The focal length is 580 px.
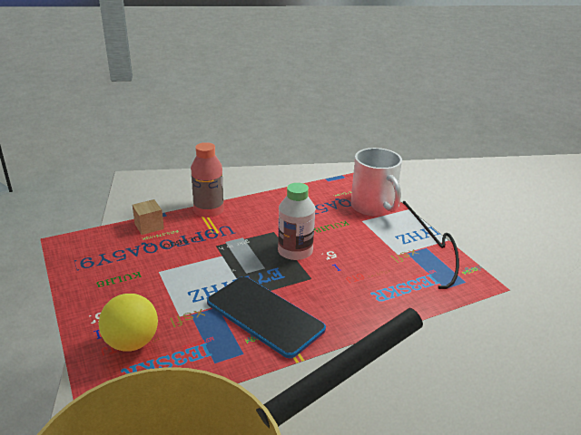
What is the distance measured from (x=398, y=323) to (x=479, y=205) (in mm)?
531

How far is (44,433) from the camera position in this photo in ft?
1.495

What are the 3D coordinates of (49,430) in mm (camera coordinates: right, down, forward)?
(-192, 170, 460)

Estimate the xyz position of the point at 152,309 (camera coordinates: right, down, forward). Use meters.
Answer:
(-0.161, 0.107, 0.673)

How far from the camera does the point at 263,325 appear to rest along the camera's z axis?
0.715 meters

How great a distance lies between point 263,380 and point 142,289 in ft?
0.753

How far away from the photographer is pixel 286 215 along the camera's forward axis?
81.1 cm

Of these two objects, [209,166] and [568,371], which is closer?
[568,371]

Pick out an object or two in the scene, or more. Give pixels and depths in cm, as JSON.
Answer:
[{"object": "bottle", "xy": [296, 223], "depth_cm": 81.2}, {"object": "block", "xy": [148, 217], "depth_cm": 88.1}, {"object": "phone", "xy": [267, 316], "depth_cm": 72.9}, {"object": "ball", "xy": [128, 322], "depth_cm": 64.6}]

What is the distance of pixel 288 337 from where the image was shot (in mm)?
699

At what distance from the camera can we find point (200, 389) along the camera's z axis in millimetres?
520

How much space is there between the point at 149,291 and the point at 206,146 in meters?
0.250

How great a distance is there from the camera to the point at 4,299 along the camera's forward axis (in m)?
1.683

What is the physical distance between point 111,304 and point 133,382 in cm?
16.9

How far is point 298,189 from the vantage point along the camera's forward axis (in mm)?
807

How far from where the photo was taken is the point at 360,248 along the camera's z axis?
2.871 ft

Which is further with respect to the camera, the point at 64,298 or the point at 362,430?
the point at 64,298

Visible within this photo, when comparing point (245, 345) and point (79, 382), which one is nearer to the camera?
point (79, 382)
